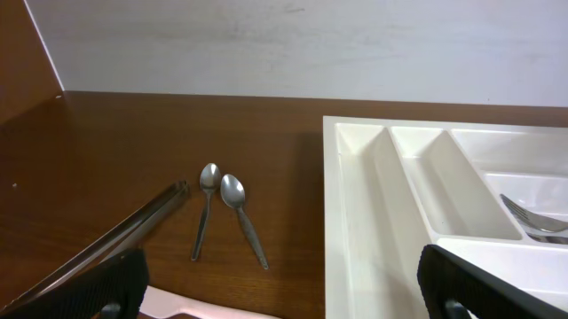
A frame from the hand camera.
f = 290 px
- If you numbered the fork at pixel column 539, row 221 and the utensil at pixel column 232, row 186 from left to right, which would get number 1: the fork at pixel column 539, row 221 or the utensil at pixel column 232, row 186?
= the utensil
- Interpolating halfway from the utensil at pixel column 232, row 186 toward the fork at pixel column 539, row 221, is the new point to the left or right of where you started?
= right
